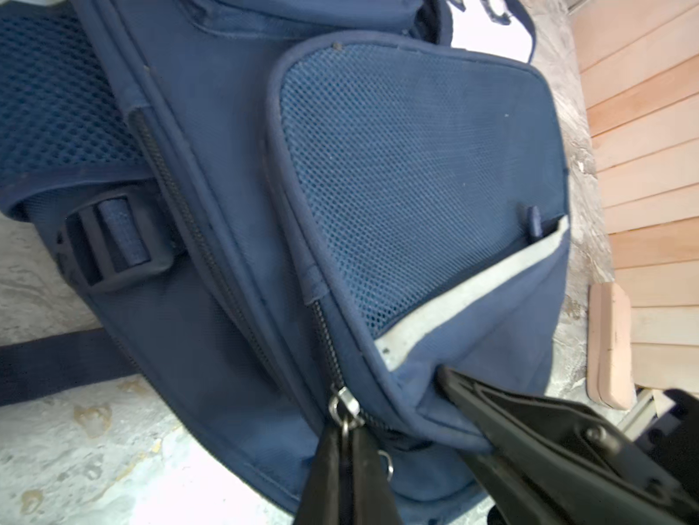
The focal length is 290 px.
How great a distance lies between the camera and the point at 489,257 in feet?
0.453

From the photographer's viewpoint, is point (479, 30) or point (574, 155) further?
point (574, 155)

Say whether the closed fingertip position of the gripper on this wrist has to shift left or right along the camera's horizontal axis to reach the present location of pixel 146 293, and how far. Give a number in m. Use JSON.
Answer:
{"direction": "left", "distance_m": 0.073}

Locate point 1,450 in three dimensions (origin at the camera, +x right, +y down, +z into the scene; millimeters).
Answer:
(-145, 73, 118)

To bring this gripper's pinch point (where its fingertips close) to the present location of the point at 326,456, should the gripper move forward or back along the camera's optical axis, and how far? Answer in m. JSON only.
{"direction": "back", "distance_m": 0.018}

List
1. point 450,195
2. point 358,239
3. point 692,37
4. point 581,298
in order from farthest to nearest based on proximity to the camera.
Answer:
point 692,37, point 581,298, point 450,195, point 358,239

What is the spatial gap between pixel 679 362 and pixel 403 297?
72.1 cm

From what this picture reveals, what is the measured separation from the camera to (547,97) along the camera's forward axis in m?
0.211

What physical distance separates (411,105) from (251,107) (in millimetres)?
64

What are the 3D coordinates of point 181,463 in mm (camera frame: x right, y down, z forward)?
(-88, 99, 150)

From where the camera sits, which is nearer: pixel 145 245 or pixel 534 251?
pixel 145 245

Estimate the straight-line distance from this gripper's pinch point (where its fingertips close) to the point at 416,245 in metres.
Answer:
0.066

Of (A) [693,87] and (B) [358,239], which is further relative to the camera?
(A) [693,87]

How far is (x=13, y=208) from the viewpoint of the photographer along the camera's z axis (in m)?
0.096

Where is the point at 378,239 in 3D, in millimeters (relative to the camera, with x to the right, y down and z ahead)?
(10, -7, 99)

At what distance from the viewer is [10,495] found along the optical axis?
0.117 m

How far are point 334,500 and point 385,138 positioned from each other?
103mm

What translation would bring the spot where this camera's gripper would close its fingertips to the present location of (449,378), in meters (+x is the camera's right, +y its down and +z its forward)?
(0.035, -0.017, 0.004)

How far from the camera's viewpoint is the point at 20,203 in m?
0.096

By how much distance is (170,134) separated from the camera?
0.278ft

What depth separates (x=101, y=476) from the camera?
133mm

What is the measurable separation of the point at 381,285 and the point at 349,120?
0.053 metres

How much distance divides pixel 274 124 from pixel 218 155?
19 millimetres

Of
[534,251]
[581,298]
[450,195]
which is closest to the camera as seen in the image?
[450,195]

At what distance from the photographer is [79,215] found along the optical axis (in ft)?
0.308

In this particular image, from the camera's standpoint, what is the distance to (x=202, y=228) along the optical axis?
86 mm

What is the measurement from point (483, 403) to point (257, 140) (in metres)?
0.109
